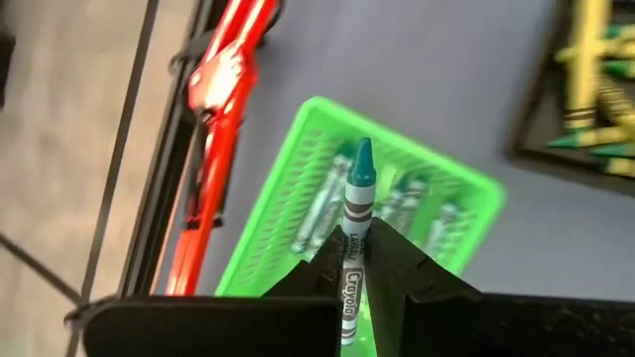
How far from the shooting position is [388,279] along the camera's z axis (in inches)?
3.21

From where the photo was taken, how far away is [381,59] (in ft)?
0.727

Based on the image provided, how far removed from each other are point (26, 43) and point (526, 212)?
2407 millimetres

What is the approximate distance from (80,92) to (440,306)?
6.368 feet

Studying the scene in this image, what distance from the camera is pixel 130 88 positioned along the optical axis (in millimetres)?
1375

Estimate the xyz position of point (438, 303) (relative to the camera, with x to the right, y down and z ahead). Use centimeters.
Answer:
(2.1, 2.2, 5.7)

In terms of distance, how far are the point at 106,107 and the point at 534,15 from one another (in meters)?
1.697

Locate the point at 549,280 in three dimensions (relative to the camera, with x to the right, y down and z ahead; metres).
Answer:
(0.132, 0.057, 0.183)

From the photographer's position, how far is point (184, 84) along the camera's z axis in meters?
0.270

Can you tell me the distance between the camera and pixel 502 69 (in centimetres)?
19.2

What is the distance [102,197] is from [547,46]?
1.732 meters

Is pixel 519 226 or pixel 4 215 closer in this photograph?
pixel 519 226

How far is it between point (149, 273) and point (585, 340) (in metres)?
0.333

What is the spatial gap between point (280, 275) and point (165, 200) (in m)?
0.133

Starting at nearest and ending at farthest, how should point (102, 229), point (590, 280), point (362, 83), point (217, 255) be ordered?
point (590, 280) < point (362, 83) < point (217, 255) < point (102, 229)

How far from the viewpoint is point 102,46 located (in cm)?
146.3

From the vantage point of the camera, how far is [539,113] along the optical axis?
184 millimetres

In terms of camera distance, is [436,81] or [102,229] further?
[102,229]

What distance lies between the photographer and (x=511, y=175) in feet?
0.625

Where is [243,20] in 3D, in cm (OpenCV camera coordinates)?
(-4.9, -10.4, 20.5)

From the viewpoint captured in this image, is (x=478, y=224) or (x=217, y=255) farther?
(x=217, y=255)

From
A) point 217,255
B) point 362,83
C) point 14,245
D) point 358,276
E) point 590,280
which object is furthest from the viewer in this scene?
point 14,245

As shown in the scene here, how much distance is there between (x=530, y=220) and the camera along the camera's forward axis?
18.7 centimetres
